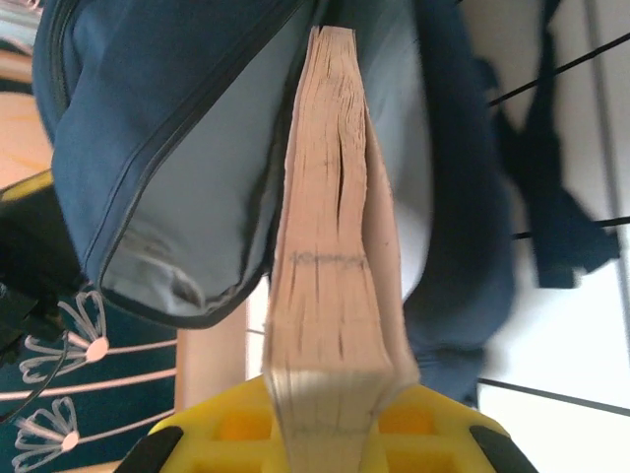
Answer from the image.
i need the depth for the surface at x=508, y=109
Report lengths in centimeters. Depth: 27.1 centimeters.
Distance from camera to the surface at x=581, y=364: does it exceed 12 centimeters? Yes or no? yes
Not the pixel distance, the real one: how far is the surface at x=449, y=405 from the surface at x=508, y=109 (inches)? Around 10.3 inches.
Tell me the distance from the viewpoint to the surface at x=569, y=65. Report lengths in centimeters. I'd say 23.7 centimeters.
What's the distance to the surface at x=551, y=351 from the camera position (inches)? It's 9.3 inches away.
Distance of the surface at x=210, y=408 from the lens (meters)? Roughly 0.069 meters from the viewpoint.
